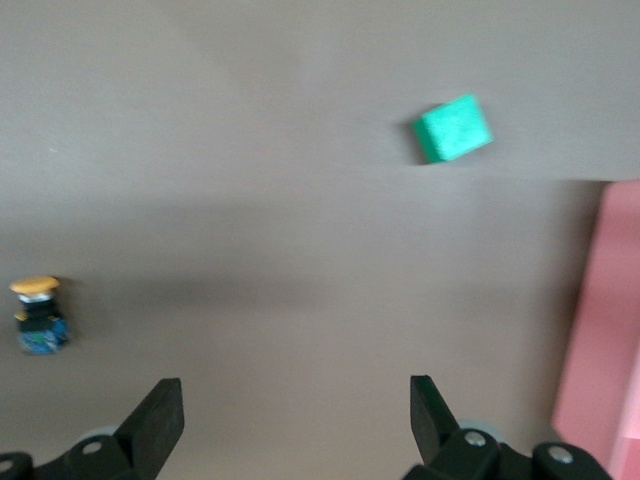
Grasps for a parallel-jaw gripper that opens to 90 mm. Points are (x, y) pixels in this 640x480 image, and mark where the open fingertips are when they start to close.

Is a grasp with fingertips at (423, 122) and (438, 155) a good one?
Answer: No

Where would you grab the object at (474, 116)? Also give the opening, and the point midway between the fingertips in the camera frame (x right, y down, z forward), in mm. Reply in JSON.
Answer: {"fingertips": [[411, 110], [472, 158]], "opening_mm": 79, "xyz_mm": [120, -107, 386]}

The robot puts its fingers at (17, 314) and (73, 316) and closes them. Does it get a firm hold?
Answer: Yes

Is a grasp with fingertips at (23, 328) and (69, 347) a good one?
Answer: Yes

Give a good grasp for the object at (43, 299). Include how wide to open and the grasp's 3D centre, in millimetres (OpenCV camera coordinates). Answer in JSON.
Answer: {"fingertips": [[9, 319], [74, 292]], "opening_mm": 79, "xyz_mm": [-307, 70, 419]}

